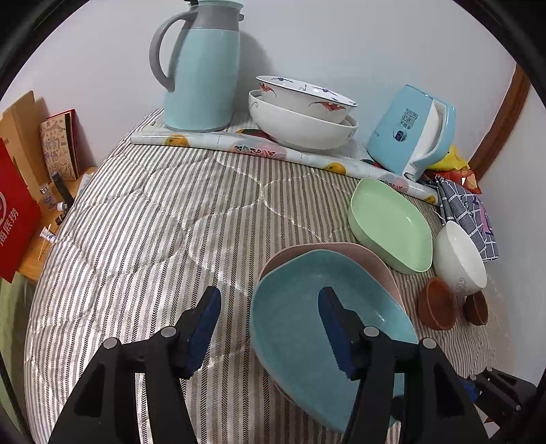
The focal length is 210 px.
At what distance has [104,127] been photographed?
0.37 metres

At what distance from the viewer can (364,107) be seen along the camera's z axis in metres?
0.39

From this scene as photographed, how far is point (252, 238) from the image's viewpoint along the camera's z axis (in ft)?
0.70

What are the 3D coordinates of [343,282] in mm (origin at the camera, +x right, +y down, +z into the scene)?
(67, 40, 178)

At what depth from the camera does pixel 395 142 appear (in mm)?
329

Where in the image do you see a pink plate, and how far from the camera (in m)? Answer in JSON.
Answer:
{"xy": [341, 249], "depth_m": 0.187}

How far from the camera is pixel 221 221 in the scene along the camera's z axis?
216mm

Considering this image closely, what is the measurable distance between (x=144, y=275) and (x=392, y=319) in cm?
23.3

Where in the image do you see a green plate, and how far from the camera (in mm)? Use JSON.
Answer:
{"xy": [389, 222], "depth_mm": 281}

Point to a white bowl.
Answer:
(459, 256)

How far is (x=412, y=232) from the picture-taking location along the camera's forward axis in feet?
0.88

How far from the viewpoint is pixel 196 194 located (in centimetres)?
23.0

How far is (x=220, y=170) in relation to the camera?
10.31 inches

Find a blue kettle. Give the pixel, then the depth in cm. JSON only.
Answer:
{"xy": [413, 130], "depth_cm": 29.2}

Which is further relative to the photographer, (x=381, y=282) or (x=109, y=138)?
(x=109, y=138)

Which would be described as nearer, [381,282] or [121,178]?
[381,282]

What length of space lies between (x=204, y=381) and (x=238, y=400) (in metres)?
0.03

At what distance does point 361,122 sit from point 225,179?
38.5cm

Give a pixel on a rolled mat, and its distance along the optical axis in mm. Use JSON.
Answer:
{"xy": [273, 150], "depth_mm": 285}

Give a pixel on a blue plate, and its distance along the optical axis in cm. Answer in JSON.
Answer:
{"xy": [290, 307], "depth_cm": 15.6}

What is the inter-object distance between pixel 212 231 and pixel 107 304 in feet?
0.42

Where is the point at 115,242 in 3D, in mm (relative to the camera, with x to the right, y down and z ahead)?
(-156, 5, 171)

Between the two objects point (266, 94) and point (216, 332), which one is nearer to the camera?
point (216, 332)
